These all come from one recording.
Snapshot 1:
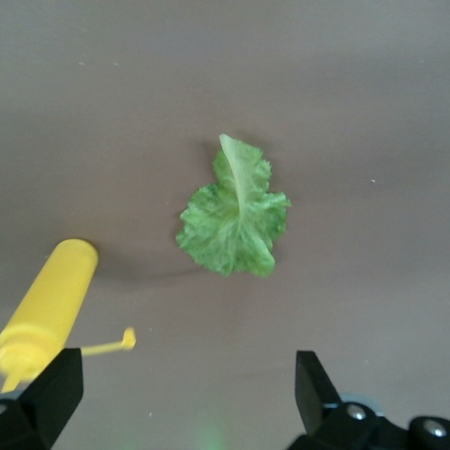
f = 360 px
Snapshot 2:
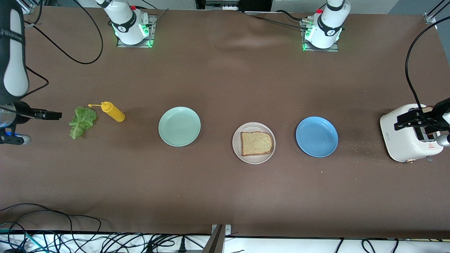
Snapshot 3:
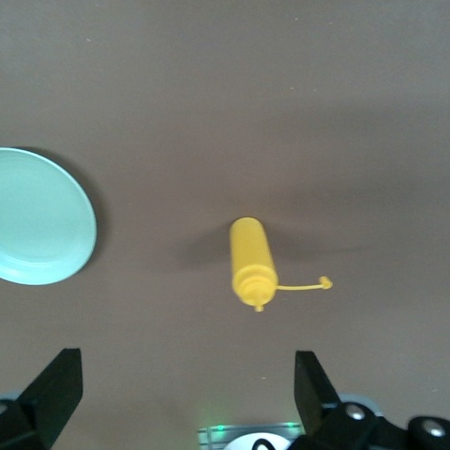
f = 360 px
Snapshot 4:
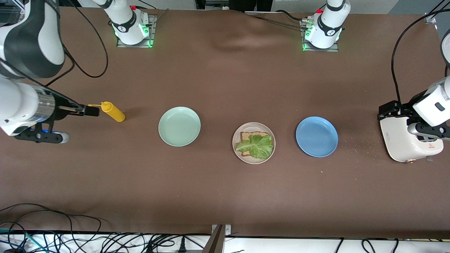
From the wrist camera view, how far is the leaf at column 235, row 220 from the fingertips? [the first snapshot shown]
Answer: roughly 0.221 m
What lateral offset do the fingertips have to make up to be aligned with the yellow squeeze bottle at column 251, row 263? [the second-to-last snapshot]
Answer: right: 0.051 m
